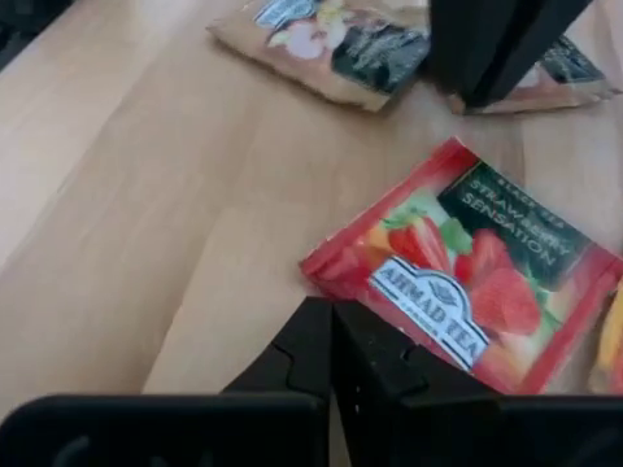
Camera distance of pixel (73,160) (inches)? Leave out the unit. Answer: 4.7
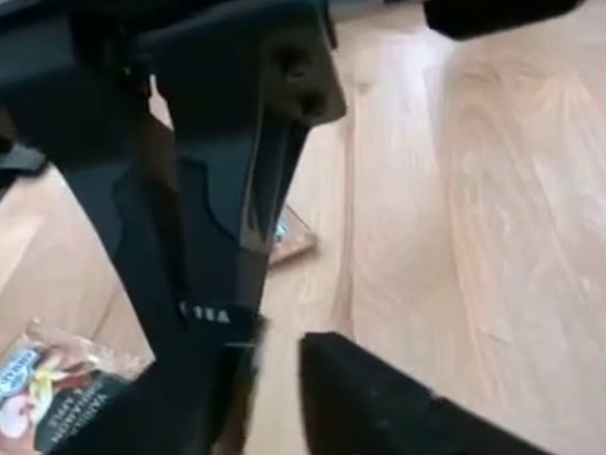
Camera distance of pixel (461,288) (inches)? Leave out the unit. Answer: 10.8
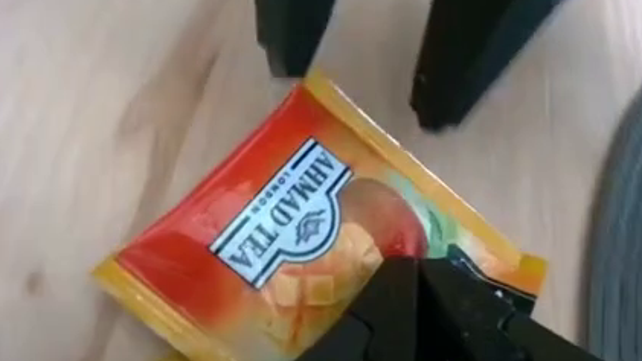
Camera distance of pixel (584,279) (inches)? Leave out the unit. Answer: 4.4
